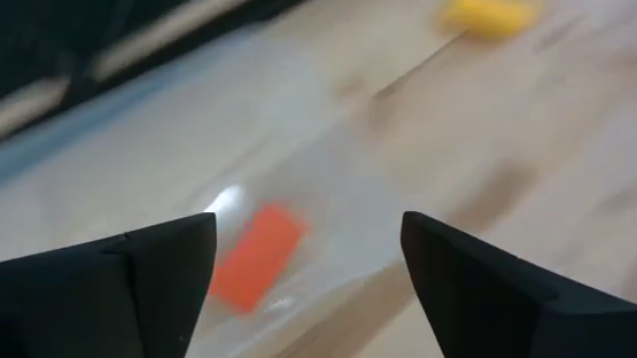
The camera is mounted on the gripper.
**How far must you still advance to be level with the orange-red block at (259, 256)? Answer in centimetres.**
around 9.3 centimetres

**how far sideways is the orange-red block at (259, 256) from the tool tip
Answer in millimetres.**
left 20 millimetres

